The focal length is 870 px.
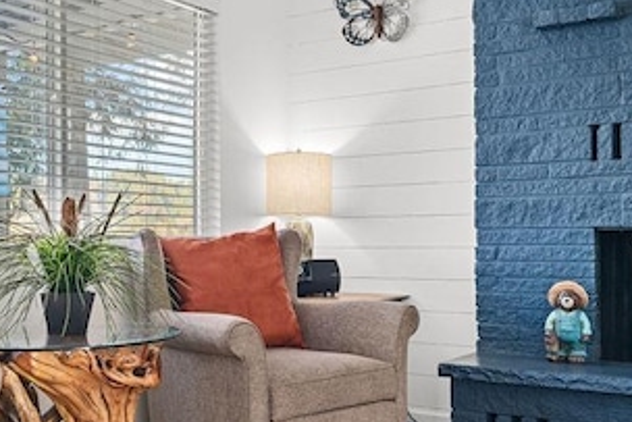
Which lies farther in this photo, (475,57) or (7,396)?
(475,57)

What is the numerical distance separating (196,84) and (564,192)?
1.70 m

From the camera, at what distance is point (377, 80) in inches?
169

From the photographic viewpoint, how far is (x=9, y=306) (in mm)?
2820

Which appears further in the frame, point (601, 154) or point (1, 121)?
point (601, 154)

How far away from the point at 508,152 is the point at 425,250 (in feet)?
1.99

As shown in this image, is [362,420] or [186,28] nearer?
[362,420]

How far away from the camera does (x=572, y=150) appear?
3749 mm

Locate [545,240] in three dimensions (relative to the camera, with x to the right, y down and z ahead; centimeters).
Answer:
(98, 13, 381)

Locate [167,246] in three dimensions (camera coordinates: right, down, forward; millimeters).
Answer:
(-552, 131, 3184)

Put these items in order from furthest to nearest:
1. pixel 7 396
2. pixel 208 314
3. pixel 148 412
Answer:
pixel 148 412 > pixel 208 314 > pixel 7 396

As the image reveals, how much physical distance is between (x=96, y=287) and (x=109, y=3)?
144 cm

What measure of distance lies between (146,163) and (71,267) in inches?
53.2

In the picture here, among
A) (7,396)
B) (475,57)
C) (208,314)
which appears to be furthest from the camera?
(475,57)

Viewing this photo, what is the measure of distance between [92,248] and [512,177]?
2.10m

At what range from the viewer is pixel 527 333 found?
384 cm

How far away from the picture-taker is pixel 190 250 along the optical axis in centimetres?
318

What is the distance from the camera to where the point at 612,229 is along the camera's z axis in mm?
3704

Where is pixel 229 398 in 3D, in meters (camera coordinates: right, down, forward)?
(-0.27, 0.59, 2.70)

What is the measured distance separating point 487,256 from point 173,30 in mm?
1730

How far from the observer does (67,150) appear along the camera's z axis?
328 cm

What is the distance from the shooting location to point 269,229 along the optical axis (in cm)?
336

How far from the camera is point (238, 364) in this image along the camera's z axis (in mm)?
2665
